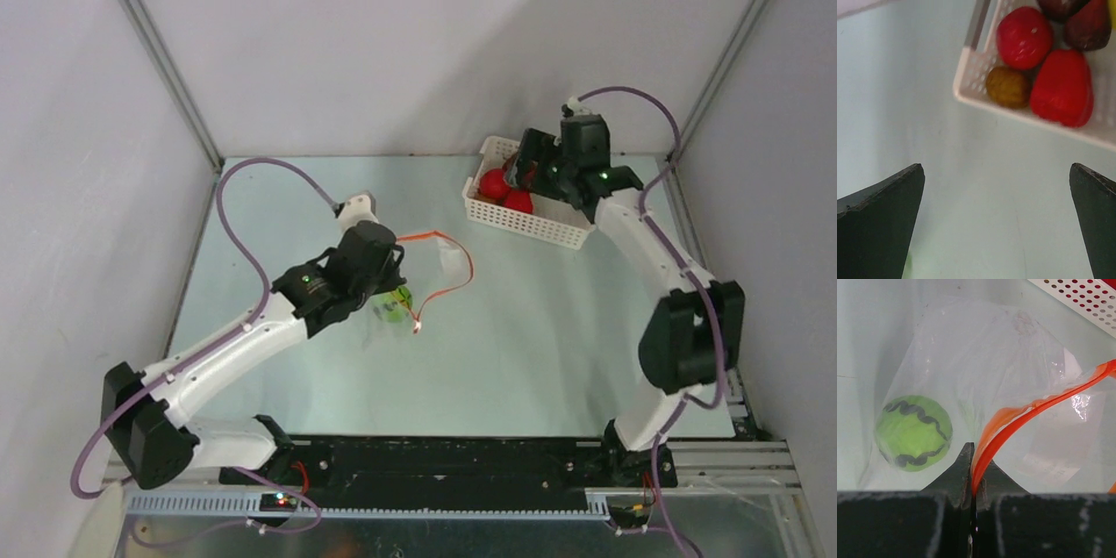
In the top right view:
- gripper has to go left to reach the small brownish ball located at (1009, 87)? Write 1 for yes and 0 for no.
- 0
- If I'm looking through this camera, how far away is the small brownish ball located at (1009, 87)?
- 325 mm
